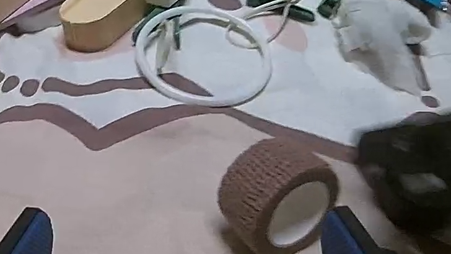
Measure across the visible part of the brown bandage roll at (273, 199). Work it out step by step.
Real span ≈ 4.0 cm
Edges: (246, 244), (305, 149)
Span in the image = √((305 - 246)² + (244 - 149)²) = 112 px
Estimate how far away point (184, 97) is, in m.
0.203
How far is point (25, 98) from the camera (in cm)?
20.1
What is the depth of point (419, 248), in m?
0.141
